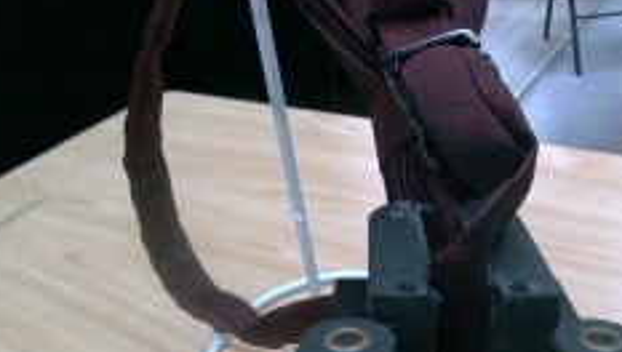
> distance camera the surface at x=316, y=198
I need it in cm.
43 cm
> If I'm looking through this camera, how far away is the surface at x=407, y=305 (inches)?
3 in
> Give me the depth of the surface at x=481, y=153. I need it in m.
0.09 m
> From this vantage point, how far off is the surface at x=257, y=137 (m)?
0.53 m
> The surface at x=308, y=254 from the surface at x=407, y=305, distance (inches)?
8 in
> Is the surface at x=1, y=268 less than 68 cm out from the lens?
yes
